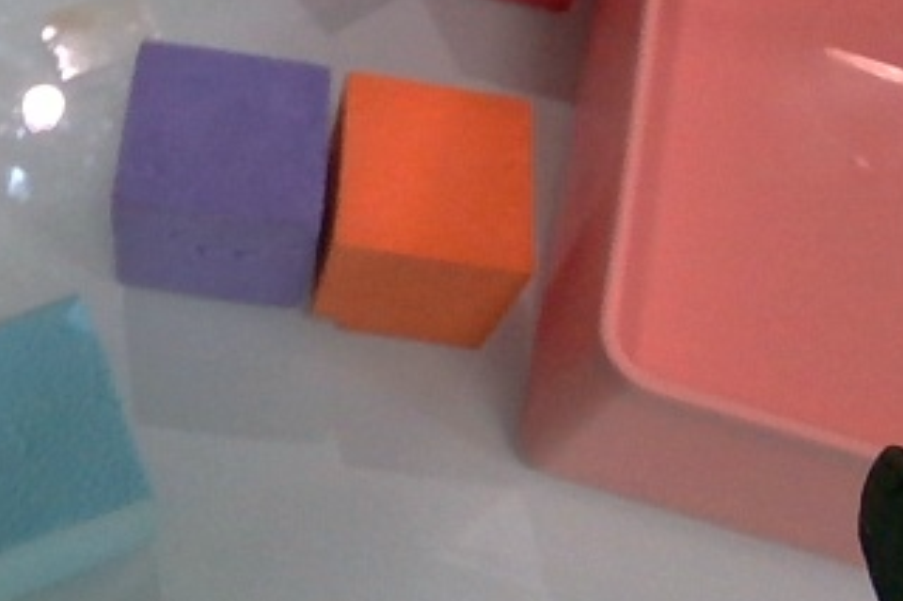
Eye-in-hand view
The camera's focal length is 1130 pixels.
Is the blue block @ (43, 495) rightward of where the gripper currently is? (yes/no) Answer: no
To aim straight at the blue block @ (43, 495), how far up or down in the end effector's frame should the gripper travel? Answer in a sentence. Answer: According to the wrist camera, the blue block @ (43, 495) sits relative to the claw's center line at 0.125 m down.
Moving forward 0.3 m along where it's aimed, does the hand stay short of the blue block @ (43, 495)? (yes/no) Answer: no
